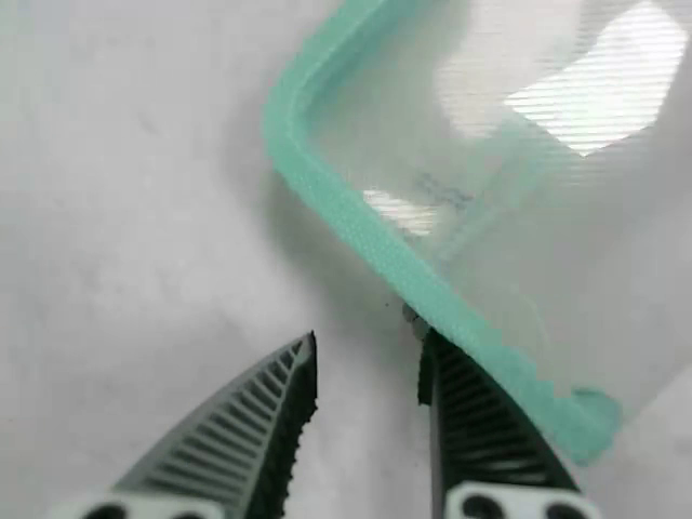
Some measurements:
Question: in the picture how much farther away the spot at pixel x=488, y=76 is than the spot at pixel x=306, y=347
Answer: Roughly 40 millimeters

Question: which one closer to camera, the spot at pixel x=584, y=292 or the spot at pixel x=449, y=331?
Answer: The spot at pixel x=449, y=331

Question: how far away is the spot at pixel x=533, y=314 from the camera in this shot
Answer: Roughly 161 millimeters

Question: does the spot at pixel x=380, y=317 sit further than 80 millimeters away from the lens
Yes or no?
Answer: Yes

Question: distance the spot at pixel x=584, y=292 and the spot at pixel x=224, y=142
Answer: Roughly 138 millimeters

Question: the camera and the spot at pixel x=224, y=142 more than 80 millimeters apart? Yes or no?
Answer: Yes

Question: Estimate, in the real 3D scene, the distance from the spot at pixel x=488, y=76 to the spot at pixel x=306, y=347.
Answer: Roughly 109 millimeters

